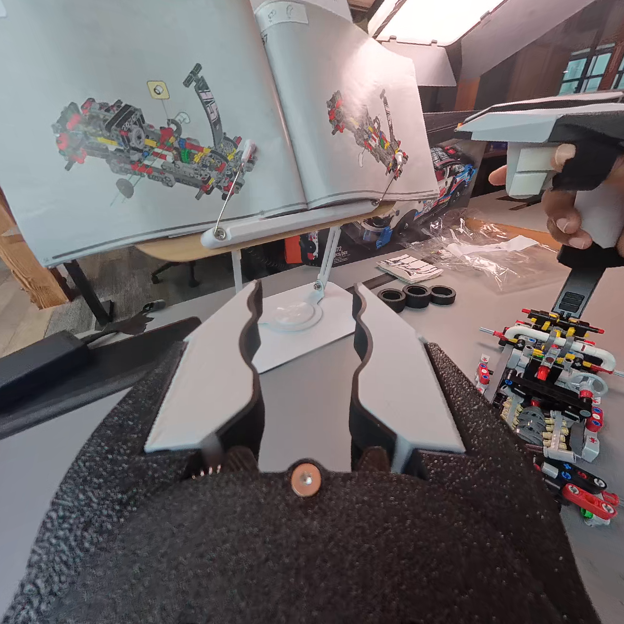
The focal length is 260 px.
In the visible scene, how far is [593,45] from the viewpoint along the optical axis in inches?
142.55

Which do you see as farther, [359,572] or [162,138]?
[162,138]

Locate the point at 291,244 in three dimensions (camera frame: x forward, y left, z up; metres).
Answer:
(2.318, 0.183, 0.600)

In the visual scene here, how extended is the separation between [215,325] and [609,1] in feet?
21.061

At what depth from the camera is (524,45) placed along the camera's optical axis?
0.429 m

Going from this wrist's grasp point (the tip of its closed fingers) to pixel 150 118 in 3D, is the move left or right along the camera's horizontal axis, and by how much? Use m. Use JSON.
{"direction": "left", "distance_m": 0.137}

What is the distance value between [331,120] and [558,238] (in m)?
0.245

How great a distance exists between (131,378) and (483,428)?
37.3 centimetres

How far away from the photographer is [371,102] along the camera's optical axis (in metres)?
0.315

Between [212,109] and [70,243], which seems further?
[212,109]

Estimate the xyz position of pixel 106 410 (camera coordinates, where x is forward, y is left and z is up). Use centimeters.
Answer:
(28.3, 22.2, -10.7)

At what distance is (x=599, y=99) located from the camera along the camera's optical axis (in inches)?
7.42

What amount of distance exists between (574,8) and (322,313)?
0.563m

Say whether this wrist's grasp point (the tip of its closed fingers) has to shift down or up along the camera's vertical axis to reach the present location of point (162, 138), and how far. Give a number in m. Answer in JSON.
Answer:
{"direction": "up", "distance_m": 0.136}

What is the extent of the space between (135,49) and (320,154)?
172mm

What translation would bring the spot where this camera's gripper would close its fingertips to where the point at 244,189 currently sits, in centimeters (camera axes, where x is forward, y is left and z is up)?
(10.4, 6.6, 10.6)

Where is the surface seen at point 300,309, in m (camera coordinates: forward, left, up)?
(0.406, 0.017, 0.003)

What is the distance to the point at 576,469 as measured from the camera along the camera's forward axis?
18.3cm

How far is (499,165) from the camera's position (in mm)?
1032

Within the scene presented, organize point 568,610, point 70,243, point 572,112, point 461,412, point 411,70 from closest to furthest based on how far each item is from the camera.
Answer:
point 568,610
point 461,412
point 572,112
point 70,243
point 411,70

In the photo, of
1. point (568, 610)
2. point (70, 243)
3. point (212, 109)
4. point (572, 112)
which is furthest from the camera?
point (212, 109)

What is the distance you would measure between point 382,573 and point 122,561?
0.041 metres

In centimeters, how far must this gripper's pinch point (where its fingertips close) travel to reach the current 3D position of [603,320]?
44.8

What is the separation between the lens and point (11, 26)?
0.625ft

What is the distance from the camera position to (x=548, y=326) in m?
0.290

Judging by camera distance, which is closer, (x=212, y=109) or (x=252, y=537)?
(x=252, y=537)

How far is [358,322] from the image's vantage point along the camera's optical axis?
0.105 m
